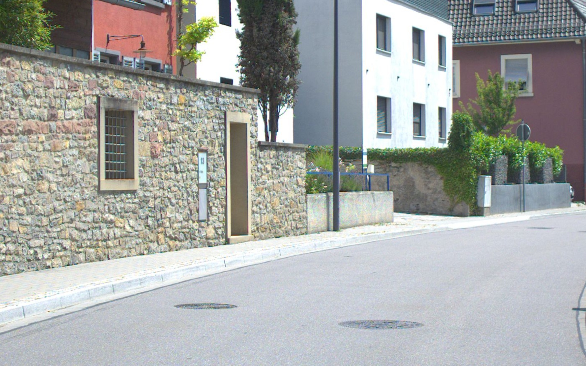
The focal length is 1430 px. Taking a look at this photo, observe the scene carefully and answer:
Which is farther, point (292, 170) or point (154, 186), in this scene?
point (292, 170)

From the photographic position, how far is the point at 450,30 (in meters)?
57.2

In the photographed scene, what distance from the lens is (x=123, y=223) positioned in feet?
70.4

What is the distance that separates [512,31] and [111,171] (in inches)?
1772

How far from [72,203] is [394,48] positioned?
31.9 m

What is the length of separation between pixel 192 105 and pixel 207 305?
8265mm

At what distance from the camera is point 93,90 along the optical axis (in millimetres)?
20564

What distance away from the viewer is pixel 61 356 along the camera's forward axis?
1178 cm

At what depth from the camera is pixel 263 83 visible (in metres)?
29.8

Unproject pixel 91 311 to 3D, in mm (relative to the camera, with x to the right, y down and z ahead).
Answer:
(-2195, 1390, 15499)

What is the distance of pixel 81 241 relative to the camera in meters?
20.1

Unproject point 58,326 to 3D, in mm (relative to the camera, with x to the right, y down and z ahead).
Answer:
(-2306, 1400, 14002)

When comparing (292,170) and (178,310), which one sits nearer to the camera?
(178,310)

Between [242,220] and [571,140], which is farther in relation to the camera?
[571,140]

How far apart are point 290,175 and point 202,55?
370 centimetres

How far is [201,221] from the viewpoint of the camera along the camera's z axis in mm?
24454

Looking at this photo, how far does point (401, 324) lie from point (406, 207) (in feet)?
101

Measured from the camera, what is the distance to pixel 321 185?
105ft

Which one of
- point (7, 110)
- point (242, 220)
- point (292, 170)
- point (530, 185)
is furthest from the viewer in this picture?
point (530, 185)

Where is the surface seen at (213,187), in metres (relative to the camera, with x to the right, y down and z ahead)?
(-1.38, 0.08, 24.96)

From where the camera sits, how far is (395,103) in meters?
50.8

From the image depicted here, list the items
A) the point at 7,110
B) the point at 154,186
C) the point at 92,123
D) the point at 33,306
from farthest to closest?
the point at 154,186 > the point at 92,123 > the point at 7,110 > the point at 33,306

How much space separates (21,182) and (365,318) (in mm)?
5498
